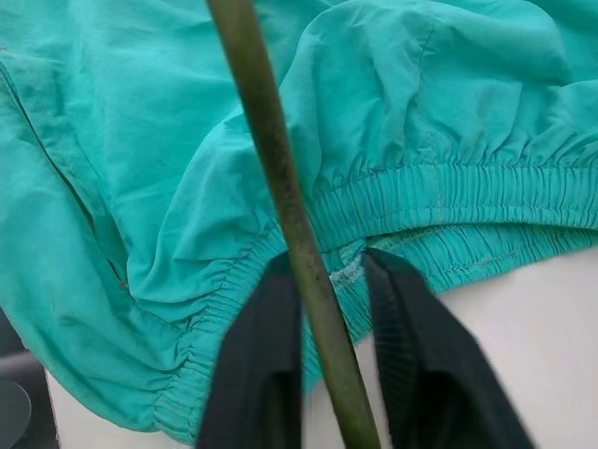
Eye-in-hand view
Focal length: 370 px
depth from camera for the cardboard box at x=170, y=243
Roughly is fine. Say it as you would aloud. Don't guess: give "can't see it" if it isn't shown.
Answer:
can't see it
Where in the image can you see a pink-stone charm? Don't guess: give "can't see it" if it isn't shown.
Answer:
can't see it
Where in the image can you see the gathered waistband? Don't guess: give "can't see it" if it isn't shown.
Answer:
x=448, y=193
